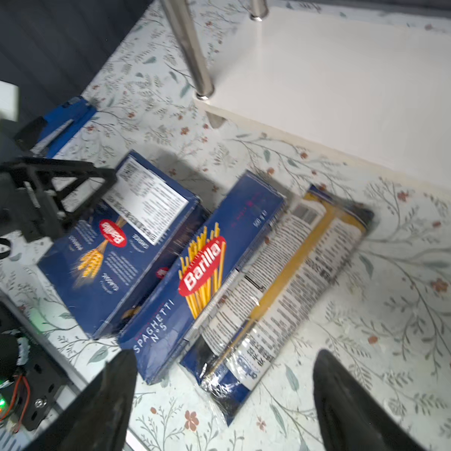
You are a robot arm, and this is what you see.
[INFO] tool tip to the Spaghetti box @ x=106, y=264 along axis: 193 mm
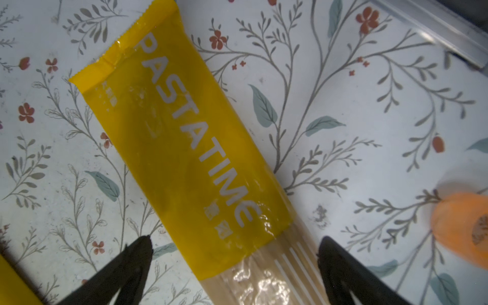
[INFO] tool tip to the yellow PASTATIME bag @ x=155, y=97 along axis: 48 mm
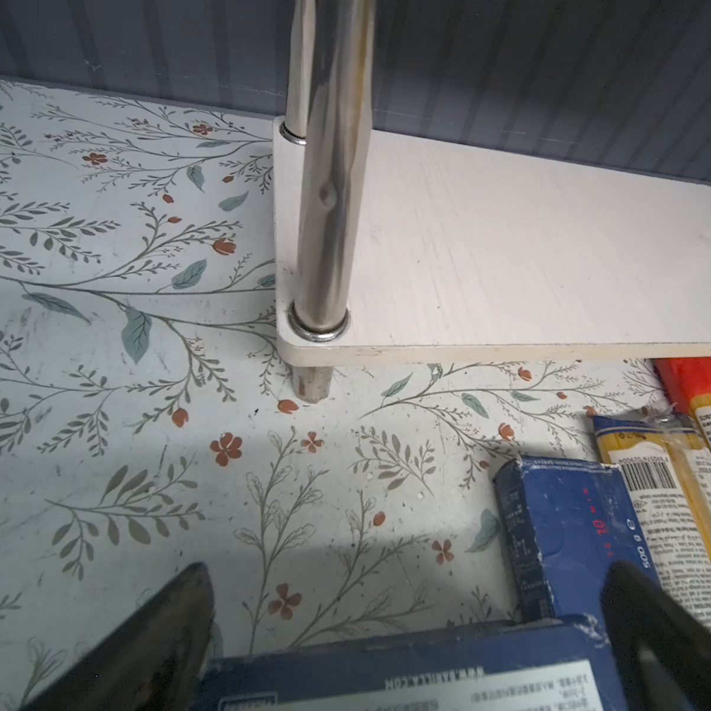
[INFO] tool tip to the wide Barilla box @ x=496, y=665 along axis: 11 mm
